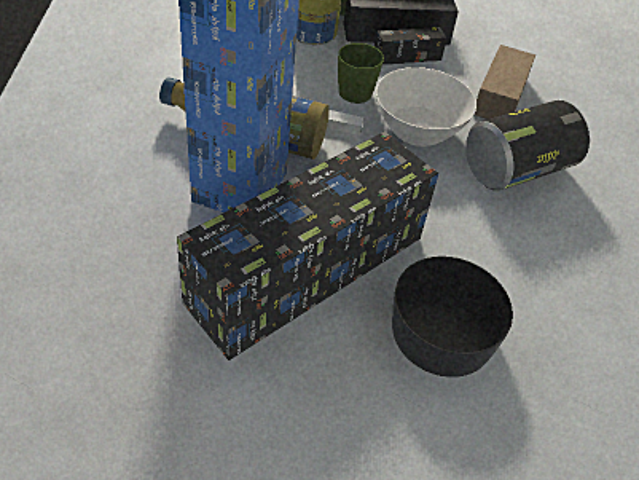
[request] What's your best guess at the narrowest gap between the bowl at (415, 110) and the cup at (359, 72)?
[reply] ~1.2cm
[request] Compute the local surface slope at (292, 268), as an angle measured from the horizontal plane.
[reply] ~89 deg
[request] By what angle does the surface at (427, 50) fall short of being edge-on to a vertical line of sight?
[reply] ~0 deg
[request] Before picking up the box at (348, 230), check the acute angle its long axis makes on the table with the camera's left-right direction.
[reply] ~40 deg
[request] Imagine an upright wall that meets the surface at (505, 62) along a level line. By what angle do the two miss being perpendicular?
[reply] ~0 deg
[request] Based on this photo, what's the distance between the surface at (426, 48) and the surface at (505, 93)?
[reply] ~13.5cm
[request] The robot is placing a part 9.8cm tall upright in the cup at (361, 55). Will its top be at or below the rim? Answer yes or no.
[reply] no
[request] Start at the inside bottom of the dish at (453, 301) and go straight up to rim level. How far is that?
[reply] ~4.1cm
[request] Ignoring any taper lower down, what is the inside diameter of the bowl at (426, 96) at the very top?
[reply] ~10.9cm
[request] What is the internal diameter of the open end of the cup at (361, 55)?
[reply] ~5.0cm
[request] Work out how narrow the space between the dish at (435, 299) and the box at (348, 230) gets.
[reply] ~3.7cm
